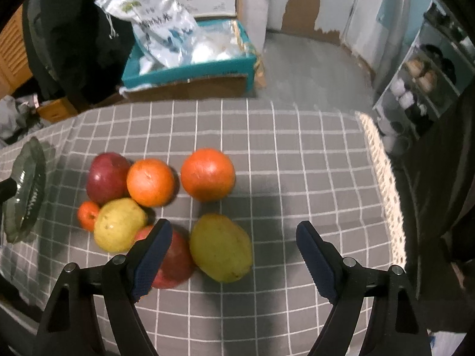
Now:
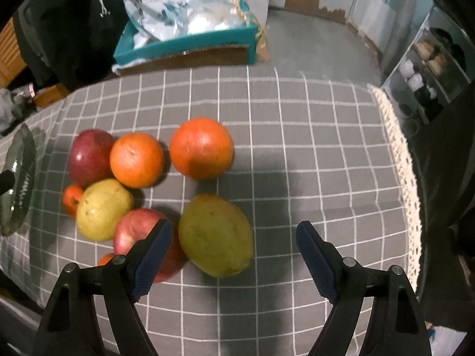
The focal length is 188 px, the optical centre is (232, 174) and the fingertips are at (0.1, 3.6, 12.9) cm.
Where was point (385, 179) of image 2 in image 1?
[369, 198]
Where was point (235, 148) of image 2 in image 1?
[236, 175]
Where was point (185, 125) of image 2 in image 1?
[195, 154]
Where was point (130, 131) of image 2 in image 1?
[141, 155]
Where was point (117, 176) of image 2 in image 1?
[134, 197]
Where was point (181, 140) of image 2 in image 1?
[191, 168]
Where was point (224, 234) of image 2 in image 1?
[229, 245]
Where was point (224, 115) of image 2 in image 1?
[226, 145]
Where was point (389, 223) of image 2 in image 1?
[373, 236]
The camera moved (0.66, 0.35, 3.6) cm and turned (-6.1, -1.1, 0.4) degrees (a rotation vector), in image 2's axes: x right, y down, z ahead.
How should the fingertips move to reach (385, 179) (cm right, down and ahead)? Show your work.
In image 1: (369, 198)
Lens distortion: too large to triangulate
Estimated depth ≈ 18.7 cm
Right of the camera ≈ 20.2 cm
Down from the camera ≈ 0.7 cm
Offset = (right, down, depth) - fingertips = (20.2, 0.7, 18.7) - (0.1, 3.6, 12.9) = (20.1, -2.9, 5.8) cm
Between the fingers? no
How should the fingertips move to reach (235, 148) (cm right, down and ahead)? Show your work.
In image 1: (236, 175)
Lens distortion: small
Without the rotation = (236, 175) rotated by (6.1, 1.1, -0.4) degrees = (240, 155)
Parallax in y = 155 - 148 = 7 px, too small to triangulate
Estimated depth ≈ 22.4 cm
Right of the camera = (x - centre x) * depth / focal length = (235 - 232) * 22.4 / 188 = 0.4 cm
Down from the camera = (y - centre y) * depth / focal length = (148 - 174) * 22.4 / 188 = -3.1 cm
Offset = (right, down, depth) - fingertips = (0.4, -3.1, 22.4) - (0.1, 3.6, 12.9) = (0.3, -6.7, 9.5) cm
Between the fingers? no
